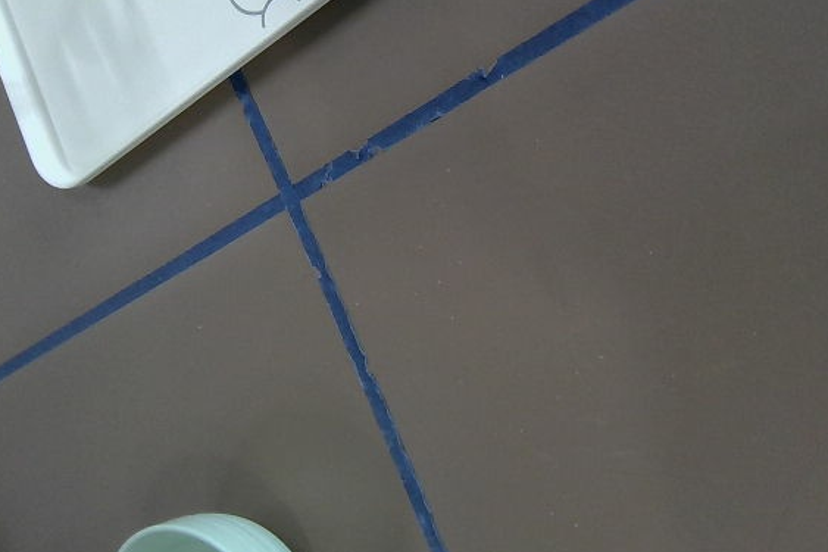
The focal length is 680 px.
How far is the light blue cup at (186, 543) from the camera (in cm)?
37.6
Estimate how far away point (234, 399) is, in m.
0.41
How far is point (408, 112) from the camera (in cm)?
34.1
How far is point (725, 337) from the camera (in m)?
0.29
